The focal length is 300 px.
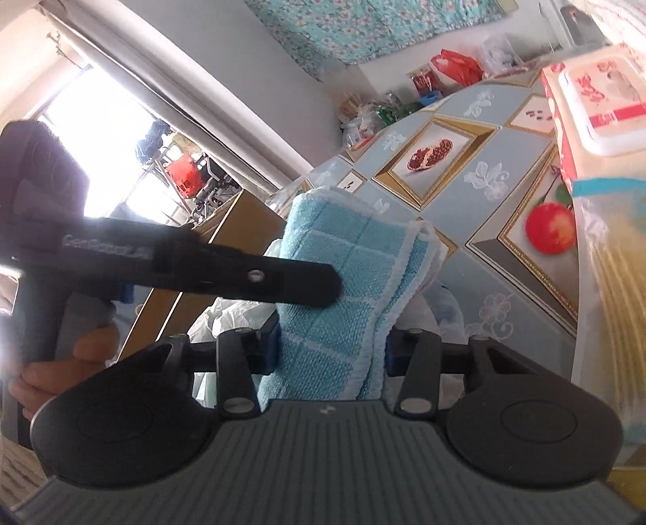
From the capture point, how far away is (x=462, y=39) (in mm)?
1207

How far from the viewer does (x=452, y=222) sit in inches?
10.05

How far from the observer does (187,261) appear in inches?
4.05

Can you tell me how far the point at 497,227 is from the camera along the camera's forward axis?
215 mm

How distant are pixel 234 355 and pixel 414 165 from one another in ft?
1.114

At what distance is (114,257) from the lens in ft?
0.295

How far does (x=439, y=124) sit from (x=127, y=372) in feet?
1.391

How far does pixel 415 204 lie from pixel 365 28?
5.236ft

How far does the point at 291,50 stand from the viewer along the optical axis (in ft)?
5.438

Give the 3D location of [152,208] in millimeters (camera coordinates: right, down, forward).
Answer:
(-1606, -374, 2416)

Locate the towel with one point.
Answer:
[347,282]

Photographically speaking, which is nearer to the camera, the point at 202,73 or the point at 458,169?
the point at 458,169

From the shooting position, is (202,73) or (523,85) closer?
(523,85)

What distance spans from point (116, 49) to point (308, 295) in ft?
6.651

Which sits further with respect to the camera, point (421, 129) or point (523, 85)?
point (421, 129)

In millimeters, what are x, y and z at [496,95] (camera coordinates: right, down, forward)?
(220, -202, 315)

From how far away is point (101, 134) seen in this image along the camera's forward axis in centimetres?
216.8

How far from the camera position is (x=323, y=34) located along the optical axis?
58.12 inches
